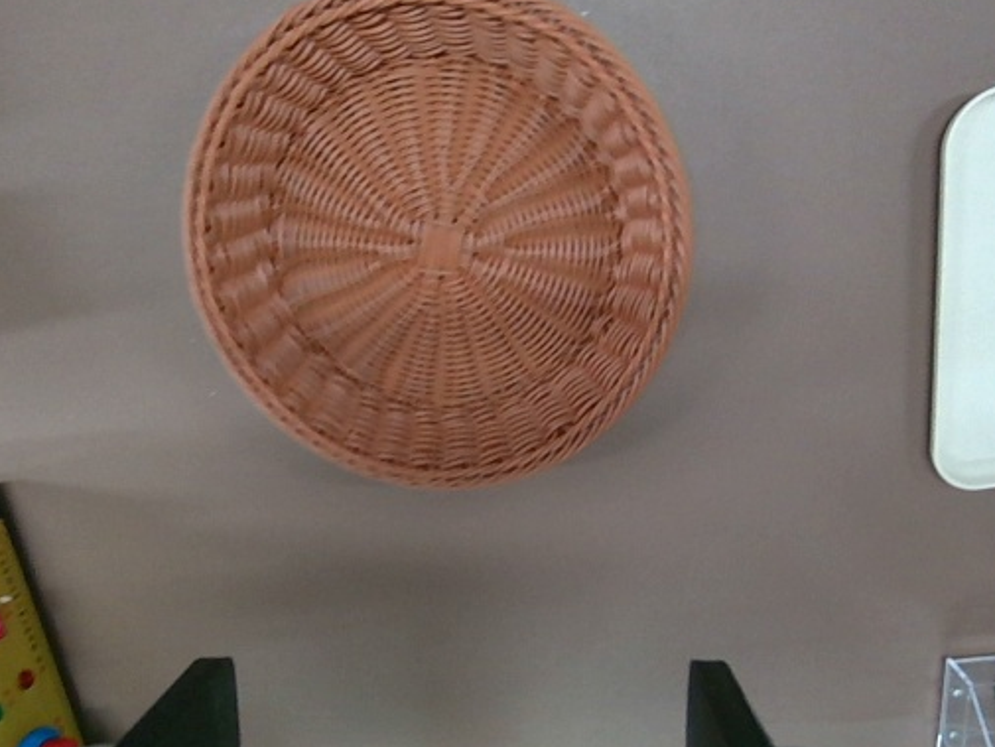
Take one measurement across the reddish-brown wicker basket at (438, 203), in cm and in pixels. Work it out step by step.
Physical size ≈ 28.6 cm
Edge pixels: (186, 228), (688, 228)
Size in pixels = 688 - 186 = 502 px
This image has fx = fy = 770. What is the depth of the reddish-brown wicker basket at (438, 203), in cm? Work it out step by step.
Depth = focal length · physical size / size in pixels = 770 · 28.6 / 502 = 43.9 cm
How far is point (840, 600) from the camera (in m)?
0.582
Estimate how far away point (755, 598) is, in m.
0.581
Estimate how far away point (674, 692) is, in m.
0.612
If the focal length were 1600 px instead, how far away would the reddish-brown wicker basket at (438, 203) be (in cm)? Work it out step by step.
Depth = focal length · physical size / size in pixels = 1600 · 28.6 / 502 = 91.2 cm
